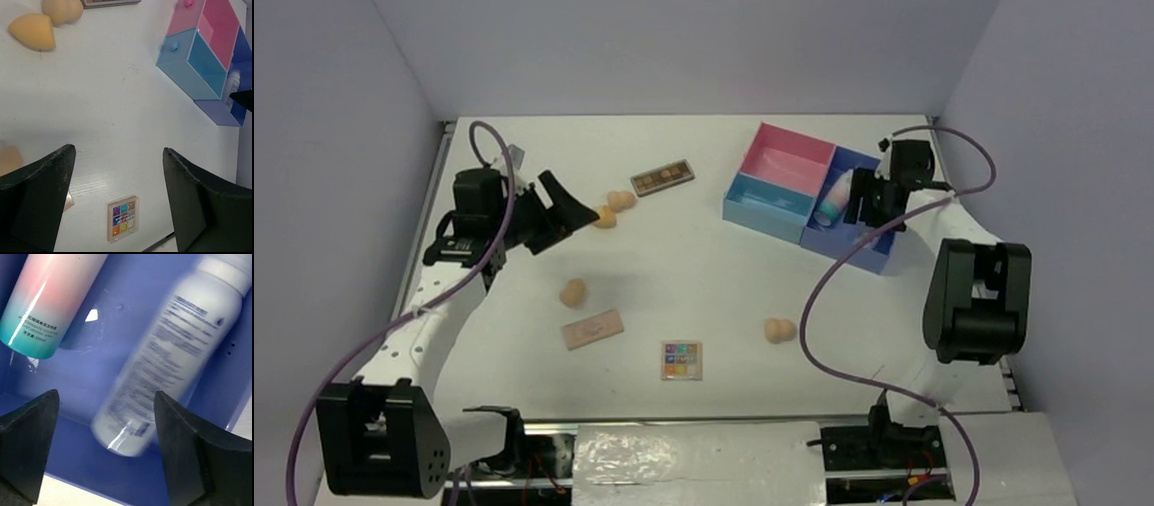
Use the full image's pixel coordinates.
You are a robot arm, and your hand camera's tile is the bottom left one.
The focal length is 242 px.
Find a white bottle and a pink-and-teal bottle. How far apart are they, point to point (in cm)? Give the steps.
White bottle: pixel (183, 343), depth ≈ 14.6 cm
Pink-and-teal bottle: pixel (66, 275), depth ≈ 14.4 cm
Difference across the image ≈ 8.1 cm
Depth difference = 14.6 - 14.4 = 0.2 cm
Total distance = √(difference across the image² + depth difference²) = √(8.1² + 0.2²) = 8.1 cm
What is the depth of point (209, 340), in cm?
14.1
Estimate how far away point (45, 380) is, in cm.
21.3
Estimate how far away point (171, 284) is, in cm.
17.7
